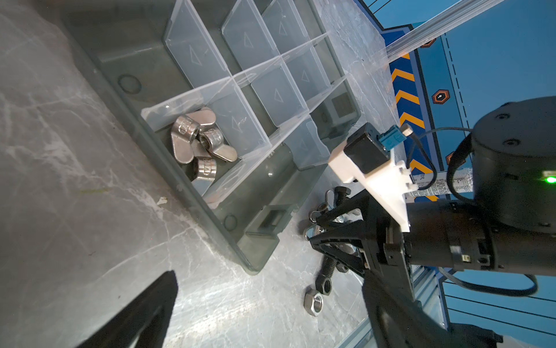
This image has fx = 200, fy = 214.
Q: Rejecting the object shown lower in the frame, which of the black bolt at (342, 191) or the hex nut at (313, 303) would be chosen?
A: the black bolt
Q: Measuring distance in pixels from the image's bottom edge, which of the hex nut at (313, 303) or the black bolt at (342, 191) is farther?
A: the black bolt
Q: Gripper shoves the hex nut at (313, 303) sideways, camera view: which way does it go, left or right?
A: right
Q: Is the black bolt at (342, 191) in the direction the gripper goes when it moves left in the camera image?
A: no
